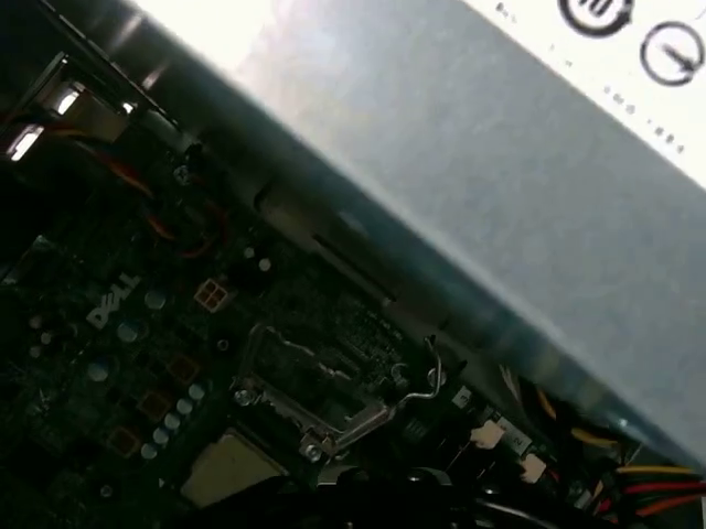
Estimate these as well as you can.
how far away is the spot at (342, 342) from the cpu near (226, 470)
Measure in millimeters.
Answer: 67
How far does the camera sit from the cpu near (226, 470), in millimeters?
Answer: 169
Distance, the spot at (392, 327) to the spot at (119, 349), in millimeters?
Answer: 111
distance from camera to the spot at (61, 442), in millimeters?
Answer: 174
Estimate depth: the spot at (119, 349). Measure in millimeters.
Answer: 175
